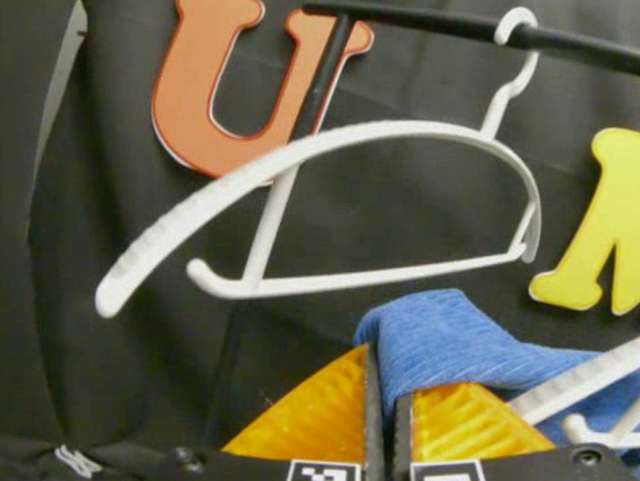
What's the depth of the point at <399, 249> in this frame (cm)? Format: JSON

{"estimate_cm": 57.4}

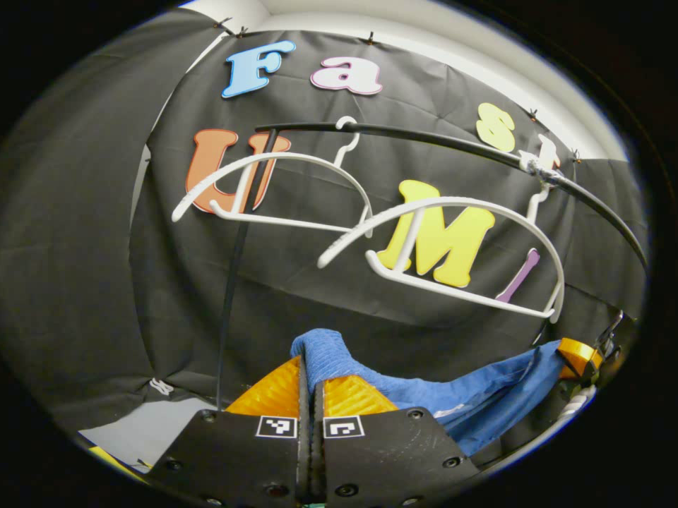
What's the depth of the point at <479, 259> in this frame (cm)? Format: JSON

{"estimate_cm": 59.8}

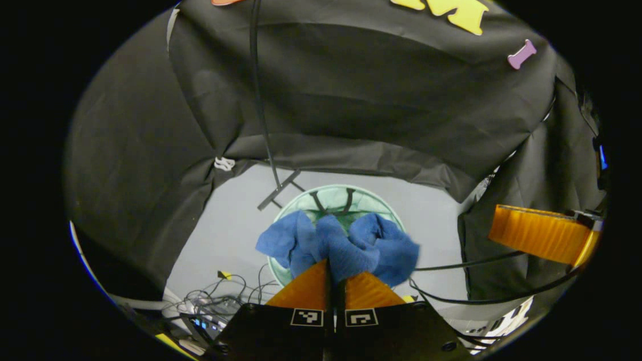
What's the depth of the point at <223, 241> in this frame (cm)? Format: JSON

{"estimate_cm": 93.3}

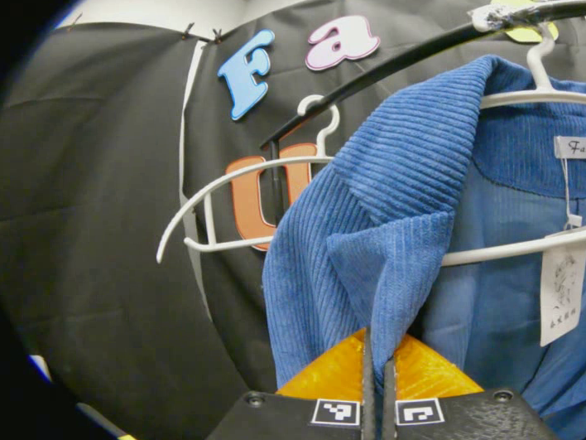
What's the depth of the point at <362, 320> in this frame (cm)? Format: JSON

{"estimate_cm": 12.3}

